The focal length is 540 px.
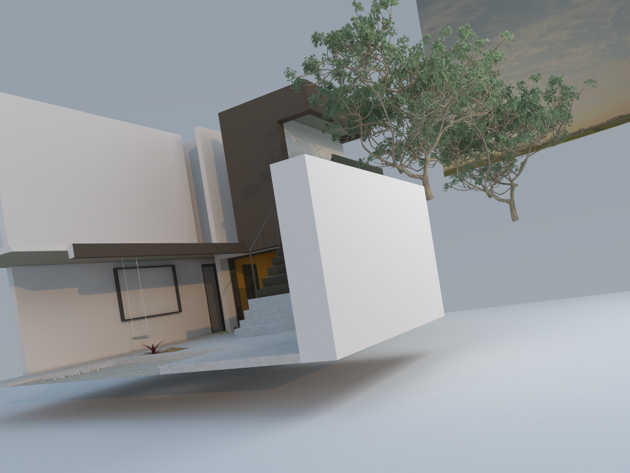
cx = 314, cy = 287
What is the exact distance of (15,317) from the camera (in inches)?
430

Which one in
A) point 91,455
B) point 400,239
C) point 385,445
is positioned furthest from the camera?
point 400,239

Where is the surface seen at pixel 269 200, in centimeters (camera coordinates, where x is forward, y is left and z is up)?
(1379, 115, 222)

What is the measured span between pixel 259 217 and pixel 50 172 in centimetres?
488

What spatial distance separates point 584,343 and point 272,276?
6440 mm

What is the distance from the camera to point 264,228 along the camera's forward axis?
13.9m

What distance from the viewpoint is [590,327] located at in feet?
32.6

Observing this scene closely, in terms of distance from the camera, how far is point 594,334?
9.11m

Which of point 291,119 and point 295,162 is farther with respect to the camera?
point 291,119

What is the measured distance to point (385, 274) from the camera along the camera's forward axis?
25.2 feet

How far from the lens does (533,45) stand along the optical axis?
20966 mm

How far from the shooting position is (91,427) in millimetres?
7879

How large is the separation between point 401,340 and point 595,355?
5.46 metres

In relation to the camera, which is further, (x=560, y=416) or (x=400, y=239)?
(x=400, y=239)

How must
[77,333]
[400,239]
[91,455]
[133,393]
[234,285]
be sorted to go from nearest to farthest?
[91,455], [400,239], [133,393], [77,333], [234,285]

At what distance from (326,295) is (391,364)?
11.6ft

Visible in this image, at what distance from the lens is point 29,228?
37.1ft

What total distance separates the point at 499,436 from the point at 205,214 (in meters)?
13.2

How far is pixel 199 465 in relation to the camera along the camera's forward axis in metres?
5.10

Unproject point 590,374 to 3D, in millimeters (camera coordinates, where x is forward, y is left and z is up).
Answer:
(6261, -3173, -1000)

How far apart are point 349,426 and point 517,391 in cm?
194

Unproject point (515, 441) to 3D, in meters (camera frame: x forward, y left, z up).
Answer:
(4.39, -1.62, -1.24)

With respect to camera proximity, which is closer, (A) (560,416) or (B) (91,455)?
(A) (560,416)
